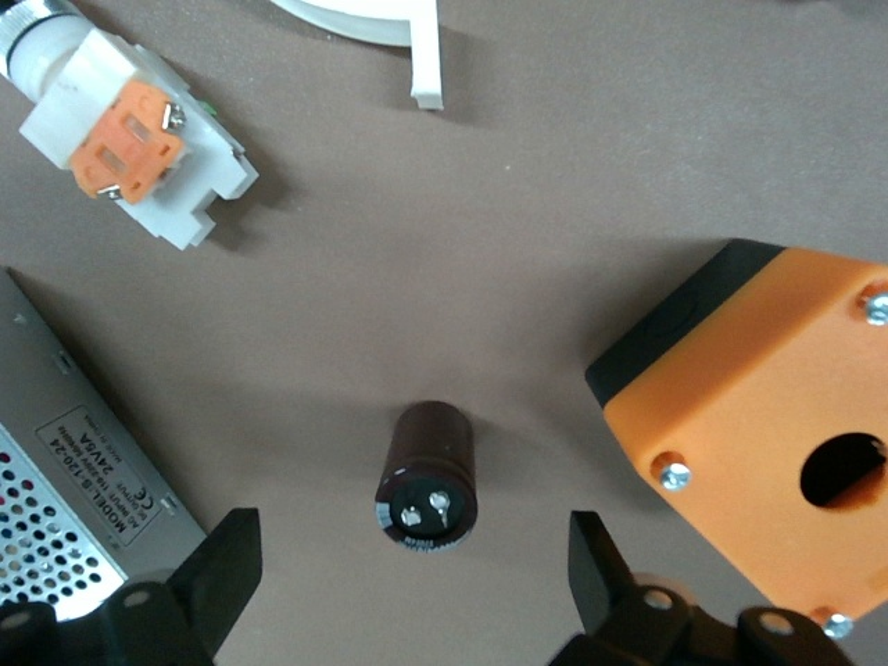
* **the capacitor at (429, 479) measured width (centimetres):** 2.7
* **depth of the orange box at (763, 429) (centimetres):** 12.3
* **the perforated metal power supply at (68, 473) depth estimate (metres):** 0.169
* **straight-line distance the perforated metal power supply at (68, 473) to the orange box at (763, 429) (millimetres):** 200
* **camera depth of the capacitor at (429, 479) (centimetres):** 15.1
